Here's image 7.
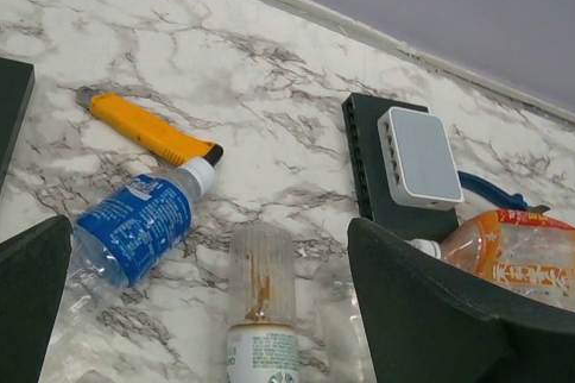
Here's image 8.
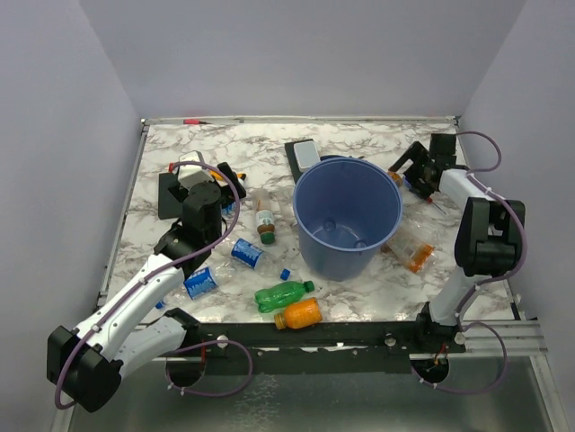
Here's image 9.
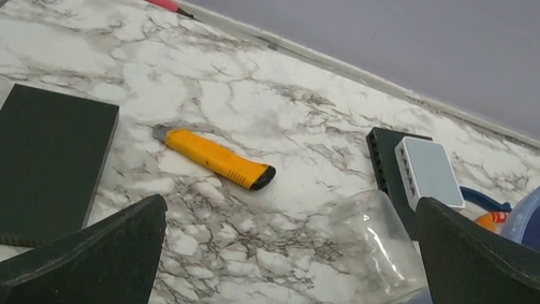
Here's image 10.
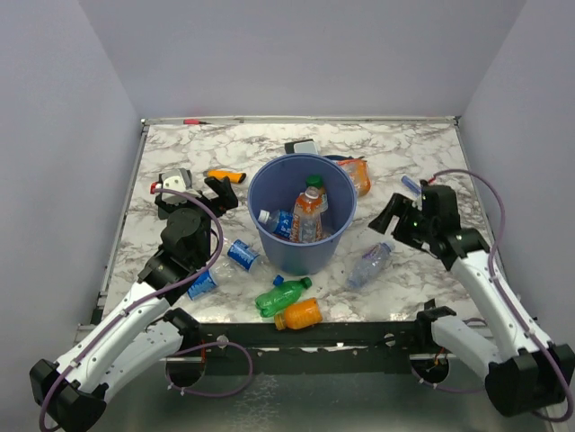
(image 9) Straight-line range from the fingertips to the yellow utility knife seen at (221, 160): 0.326 metres.
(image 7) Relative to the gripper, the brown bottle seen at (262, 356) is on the right.
